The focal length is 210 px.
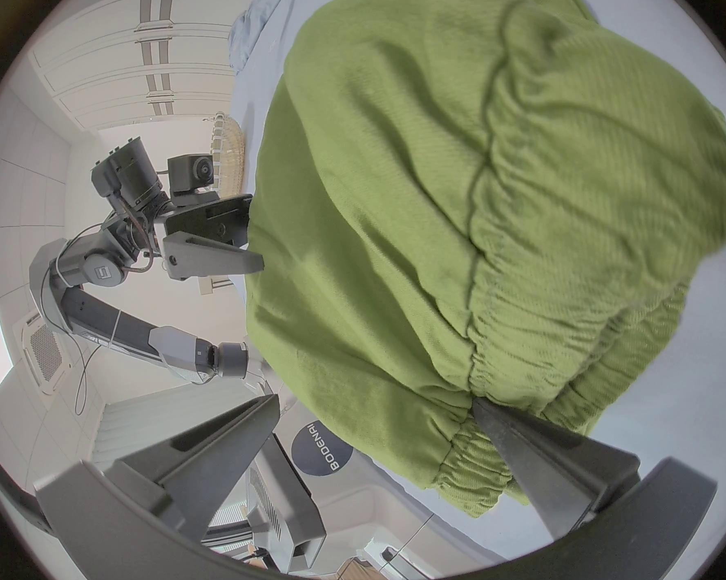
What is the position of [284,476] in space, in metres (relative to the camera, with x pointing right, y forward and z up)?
(-0.096, 0.190, -0.220)

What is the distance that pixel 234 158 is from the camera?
379 mm

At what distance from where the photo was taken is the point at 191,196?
142 millimetres

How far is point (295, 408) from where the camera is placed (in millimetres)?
291

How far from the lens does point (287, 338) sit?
12.8 cm

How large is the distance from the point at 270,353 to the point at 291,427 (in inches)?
7.67

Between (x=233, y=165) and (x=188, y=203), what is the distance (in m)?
0.335

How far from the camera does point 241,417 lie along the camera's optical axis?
0.068 meters

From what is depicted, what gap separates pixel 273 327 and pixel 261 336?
0.016 m

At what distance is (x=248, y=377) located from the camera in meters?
0.413

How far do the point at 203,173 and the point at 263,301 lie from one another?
12.6 cm

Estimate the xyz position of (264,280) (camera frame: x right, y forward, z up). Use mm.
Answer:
(-72, 147, 7)

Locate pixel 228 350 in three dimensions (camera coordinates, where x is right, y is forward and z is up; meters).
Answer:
(-0.289, 0.398, -0.126)

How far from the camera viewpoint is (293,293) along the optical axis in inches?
5.39

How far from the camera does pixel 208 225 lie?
0.494 feet

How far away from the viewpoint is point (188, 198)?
141 mm

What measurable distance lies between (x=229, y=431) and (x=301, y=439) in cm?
23.4
